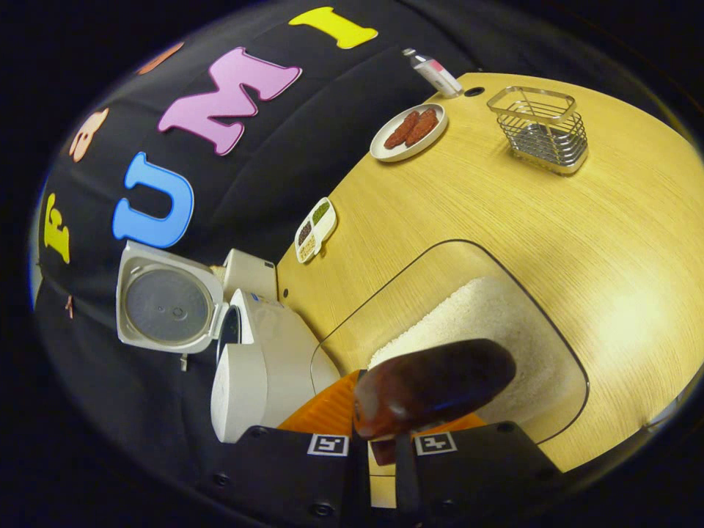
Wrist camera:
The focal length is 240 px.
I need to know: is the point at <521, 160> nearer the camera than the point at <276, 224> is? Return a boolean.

true

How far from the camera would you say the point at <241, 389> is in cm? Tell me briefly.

About 20.8 cm from the camera.

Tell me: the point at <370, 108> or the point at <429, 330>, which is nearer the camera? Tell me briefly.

The point at <429, 330> is in front.

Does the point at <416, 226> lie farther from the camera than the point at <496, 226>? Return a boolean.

true

